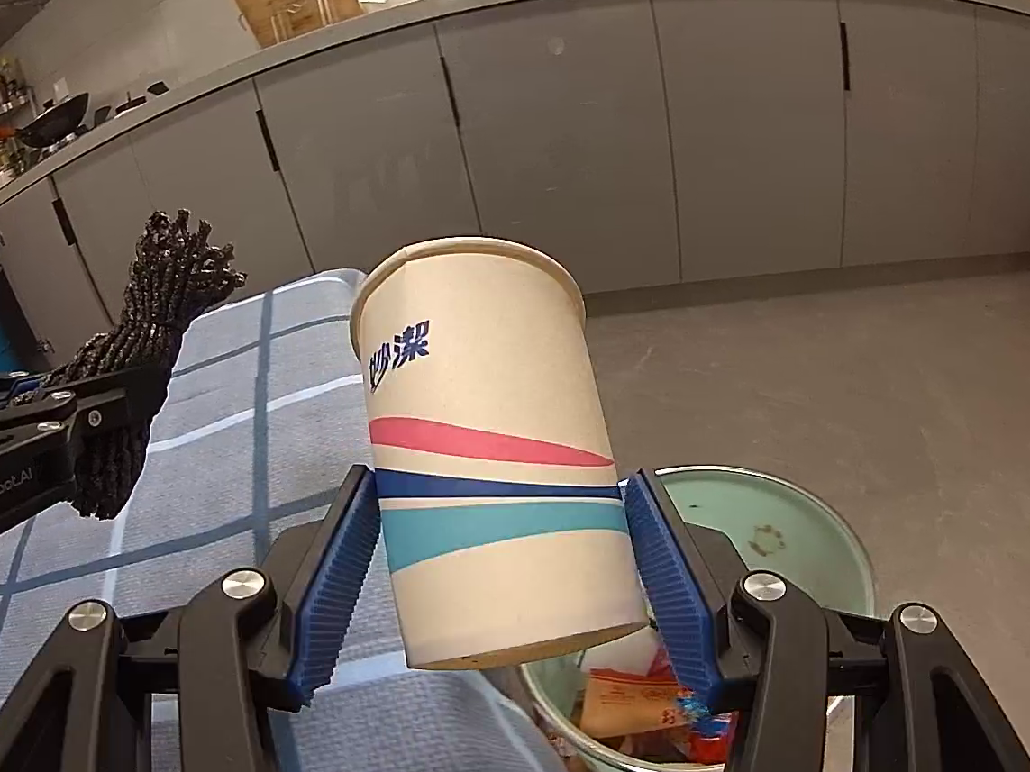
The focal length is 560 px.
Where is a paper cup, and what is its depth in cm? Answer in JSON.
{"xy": [505, 528], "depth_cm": 9.3}
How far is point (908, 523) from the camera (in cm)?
64.6
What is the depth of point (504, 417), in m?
0.103
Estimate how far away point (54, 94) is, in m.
1.592
